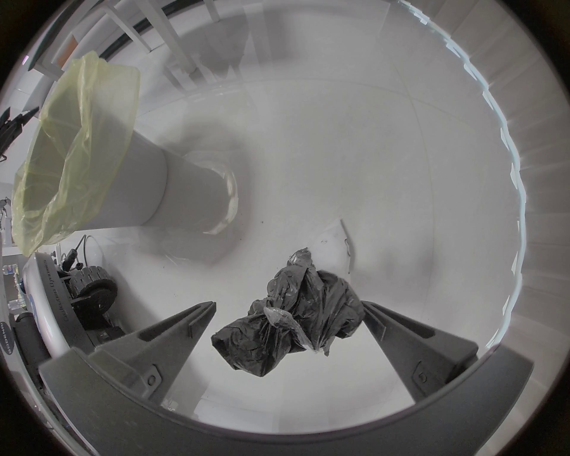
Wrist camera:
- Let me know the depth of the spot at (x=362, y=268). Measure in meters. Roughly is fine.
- I'd estimate 0.22 meters.
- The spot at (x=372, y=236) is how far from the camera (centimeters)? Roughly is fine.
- That's 22 centimeters.
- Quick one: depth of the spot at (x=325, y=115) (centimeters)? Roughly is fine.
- 22 centimeters, roughly.
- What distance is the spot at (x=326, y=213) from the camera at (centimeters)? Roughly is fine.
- Looks like 22 centimeters.
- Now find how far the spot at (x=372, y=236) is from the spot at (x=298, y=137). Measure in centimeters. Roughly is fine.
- Somewhere around 19 centimeters.
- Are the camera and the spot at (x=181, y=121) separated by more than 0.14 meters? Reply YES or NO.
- YES
